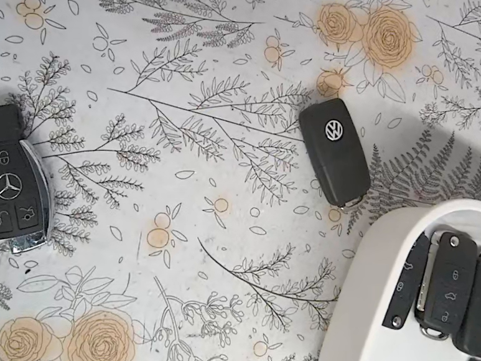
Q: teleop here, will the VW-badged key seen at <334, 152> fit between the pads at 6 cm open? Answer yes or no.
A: Yes.
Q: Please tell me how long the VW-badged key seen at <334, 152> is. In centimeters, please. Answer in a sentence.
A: The length of the VW-badged key seen at <334, 152> is about 6.6 cm.
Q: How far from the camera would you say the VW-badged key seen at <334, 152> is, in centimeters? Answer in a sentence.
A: The z-distance from the camera to the VW-badged key seen at <334, 152> is 27.0 cm.
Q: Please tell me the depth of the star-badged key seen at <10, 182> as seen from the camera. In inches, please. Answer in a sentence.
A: Relative to the camera, the star-badged key seen at <10, 182> sits at a depth of 8.7 in.
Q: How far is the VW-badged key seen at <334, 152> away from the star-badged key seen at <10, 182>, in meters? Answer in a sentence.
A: distance from the VW-badged key seen at <334, 152> to the star-badged key seen at <10, 182> is roughly 0.187 m
